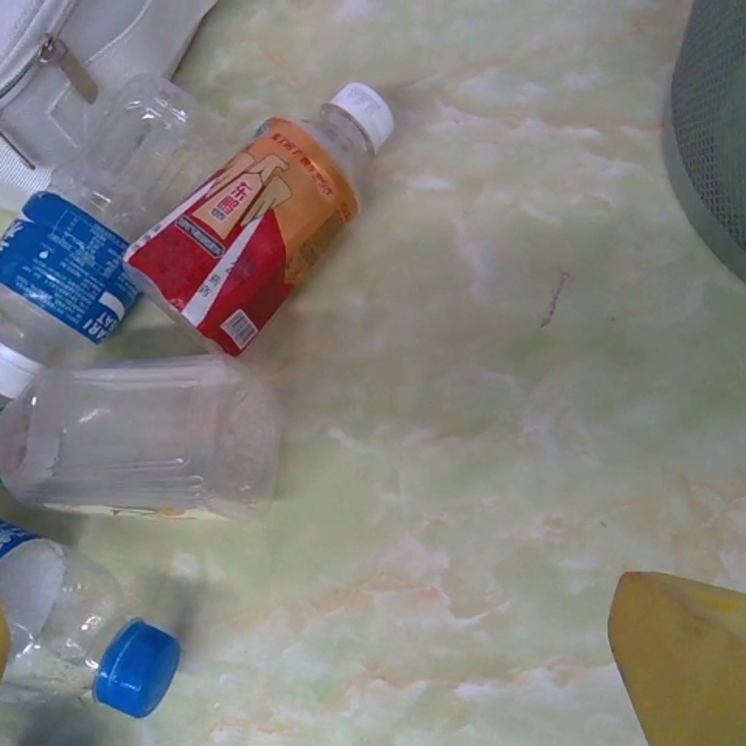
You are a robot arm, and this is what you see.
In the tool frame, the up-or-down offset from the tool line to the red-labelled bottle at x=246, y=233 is 0.021 m up.
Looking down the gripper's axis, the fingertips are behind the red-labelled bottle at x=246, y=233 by 0.174 m.
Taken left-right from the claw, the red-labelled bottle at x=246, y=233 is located 0.021 m left.
